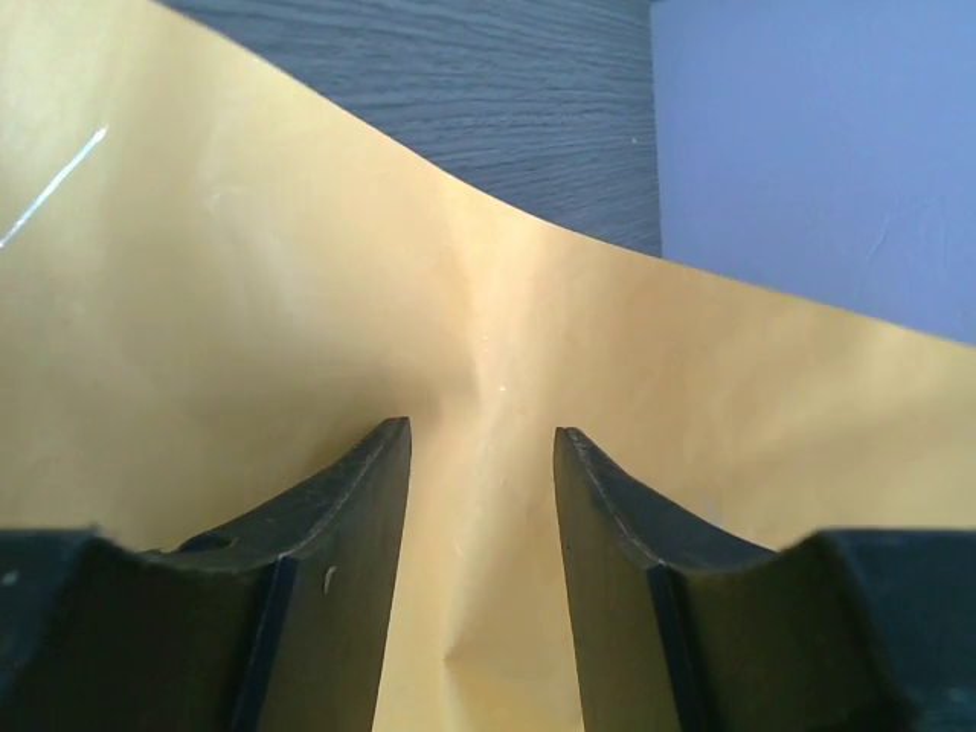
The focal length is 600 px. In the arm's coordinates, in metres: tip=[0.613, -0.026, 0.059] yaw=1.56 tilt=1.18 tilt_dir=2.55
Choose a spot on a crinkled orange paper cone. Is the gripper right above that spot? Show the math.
Crinkled orange paper cone: pixel (252, 281)
Spot straight below the gripper: (407, 430)
Error right in the image ≈ -0.048 m
Error up in the image ≈ 0.035 m
Image right, in the arm's axes = (cos(yaw), sin(yaw)) = (cos(1.56), sin(1.56)) = (0.011, 1.000)
Image up, in the arm's axes = (-sin(yaw), cos(yaw)) = (-1.000, 0.011)
Move = error right * image right + error up * image up = -0.048 * (0.011, 1.000) + 0.035 * (-1.000, 0.011) = (-0.036, -0.048) m
Target = tip + move = (0.613, -0.026) + (-0.036, -0.048) = (0.577, -0.074) m
Length of the move = sqrt((-0.036)^2 + (-0.048)^2) = 0.060 m
Lined up (within 0.02 m)? 0.060 >= 0.02, so no
